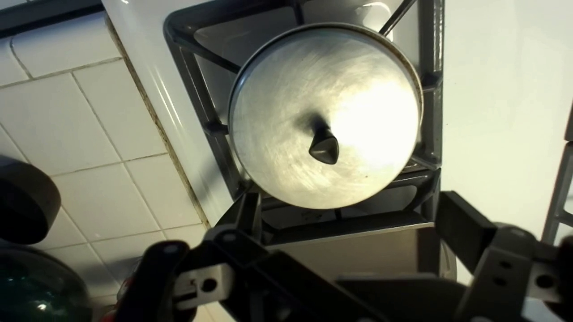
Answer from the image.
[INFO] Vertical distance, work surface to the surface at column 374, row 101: 0.099 m
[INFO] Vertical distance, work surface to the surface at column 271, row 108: 0.096 m
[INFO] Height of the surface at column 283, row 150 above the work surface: 0.101 m
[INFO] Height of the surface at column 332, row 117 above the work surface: 0.101 m
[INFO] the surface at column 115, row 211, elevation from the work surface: 0.000 m
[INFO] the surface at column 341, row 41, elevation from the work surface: 0.092 m
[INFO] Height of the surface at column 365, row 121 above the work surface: 0.101 m
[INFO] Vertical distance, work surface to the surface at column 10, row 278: 0.052 m
